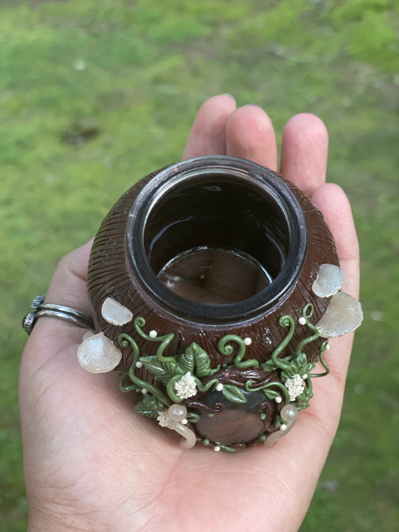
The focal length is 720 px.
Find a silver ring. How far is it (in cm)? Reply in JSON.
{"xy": [55, 314], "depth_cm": 22.4}
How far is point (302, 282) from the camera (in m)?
0.177
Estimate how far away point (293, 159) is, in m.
0.254
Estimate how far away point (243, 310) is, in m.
0.170
